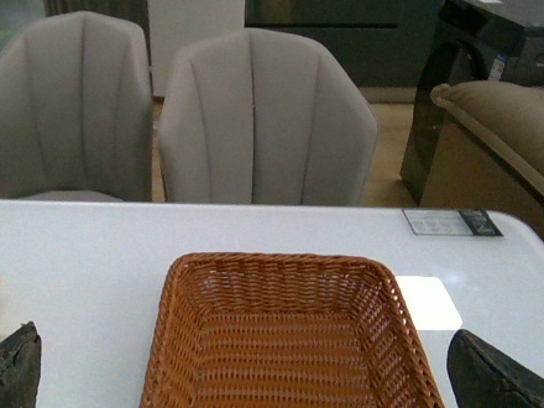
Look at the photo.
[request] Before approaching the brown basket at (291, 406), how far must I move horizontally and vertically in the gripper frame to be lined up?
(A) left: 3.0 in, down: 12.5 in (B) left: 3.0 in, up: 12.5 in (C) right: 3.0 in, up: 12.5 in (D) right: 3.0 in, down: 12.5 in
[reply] (D) right: 3.0 in, down: 12.5 in
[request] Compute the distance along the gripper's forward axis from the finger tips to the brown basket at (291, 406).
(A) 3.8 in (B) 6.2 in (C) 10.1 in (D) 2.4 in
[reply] (C) 10.1 in
